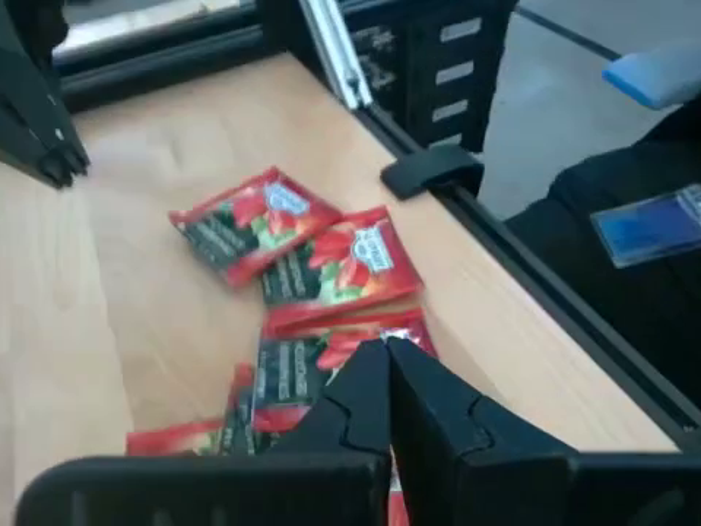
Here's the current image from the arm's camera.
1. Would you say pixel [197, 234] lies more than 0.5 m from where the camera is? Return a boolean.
False
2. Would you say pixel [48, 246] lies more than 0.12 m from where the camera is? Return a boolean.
True
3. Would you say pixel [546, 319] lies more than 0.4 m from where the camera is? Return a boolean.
False
